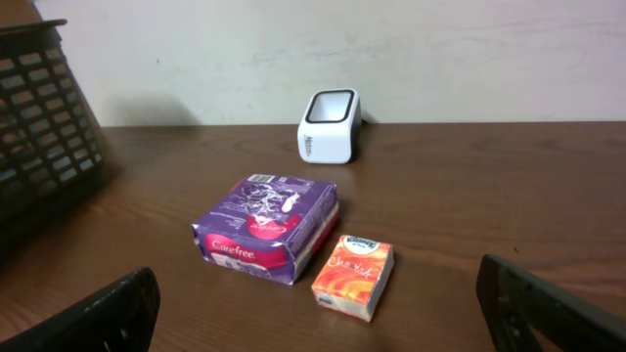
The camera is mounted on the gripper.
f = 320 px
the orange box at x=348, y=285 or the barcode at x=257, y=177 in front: The orange box.
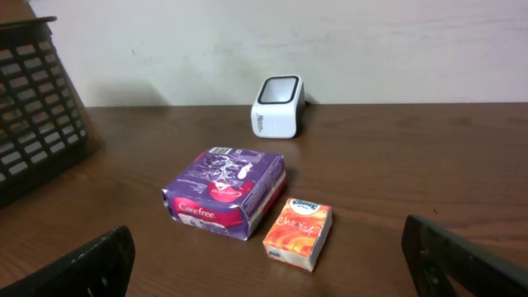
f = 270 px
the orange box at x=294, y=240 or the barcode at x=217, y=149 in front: The orange box.
